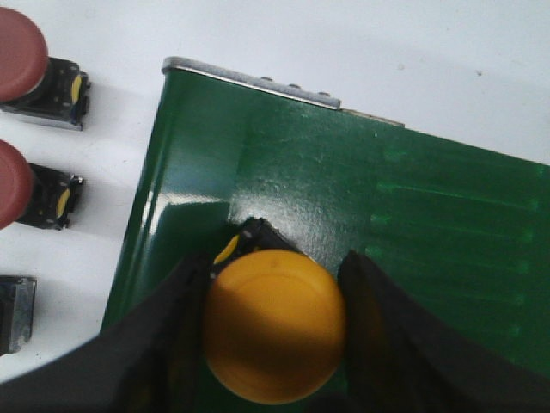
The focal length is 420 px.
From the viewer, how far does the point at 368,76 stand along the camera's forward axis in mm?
272

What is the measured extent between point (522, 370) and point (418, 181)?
0.438ft

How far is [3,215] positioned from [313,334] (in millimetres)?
133

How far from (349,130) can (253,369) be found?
0.385 feet

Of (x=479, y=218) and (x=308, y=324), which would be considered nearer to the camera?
(x=308, y=324)

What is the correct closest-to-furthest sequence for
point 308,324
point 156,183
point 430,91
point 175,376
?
1. point 175,376
2. point 308,324
3. point 156,183
4. point 430,91

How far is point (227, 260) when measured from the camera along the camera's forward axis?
0.169 metres

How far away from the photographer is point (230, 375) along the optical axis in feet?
0.361

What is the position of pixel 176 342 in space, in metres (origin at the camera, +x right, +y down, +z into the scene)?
(-0.020, 0.031, 0.086)

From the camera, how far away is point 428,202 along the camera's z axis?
195 millimetres

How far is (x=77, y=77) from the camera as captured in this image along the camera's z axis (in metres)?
0.208

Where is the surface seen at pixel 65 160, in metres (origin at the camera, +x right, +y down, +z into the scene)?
(-0.119, -0.015, 0.240)

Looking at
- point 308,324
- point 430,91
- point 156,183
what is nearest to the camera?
point 308,324

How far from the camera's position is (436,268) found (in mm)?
193

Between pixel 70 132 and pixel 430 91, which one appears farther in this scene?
pixel 430 91

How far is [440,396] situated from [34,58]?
181mm

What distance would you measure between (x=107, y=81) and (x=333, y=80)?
136 millimetres

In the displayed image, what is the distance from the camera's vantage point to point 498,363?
0.070 m

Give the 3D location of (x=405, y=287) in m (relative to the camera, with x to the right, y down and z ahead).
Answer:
(0.058, 0.045, 0.190)

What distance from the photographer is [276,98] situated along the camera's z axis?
188mm

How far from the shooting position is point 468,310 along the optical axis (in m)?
0.194

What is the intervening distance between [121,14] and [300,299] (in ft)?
0.707

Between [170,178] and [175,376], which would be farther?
[170,178]
